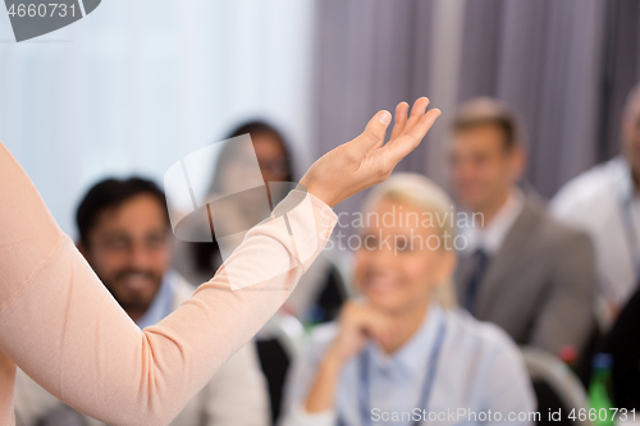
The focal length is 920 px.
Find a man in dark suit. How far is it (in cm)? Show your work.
Location: (515, 238)
Edges: (466, 102), (556, 353)
Apparent size = √((556 − 466)² + (353 − 102)²) = 267 px
True size ≈ 73.9 cm
Depth = focal length × true size / apparent size = 920 × 73.9 / 267 = 254.6 cm
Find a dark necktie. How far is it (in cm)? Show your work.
Location: (475, 278)
Edges: (469, 311), (481, 248)
Apparent size = √((481 − 469)² + (311 − 248)²) = 64 px
True size ≈ 17.8 cm
Depth = focal length × true size / apparent size = 920 × 17.8 / 64 = 255.9 cm
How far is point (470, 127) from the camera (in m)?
2.606
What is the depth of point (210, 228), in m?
1.375
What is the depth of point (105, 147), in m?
1.547
